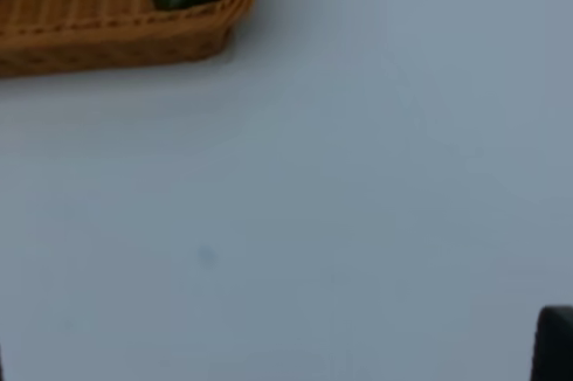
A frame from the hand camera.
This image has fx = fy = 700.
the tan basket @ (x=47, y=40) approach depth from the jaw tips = 14.0 inches.
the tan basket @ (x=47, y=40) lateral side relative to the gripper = Left.
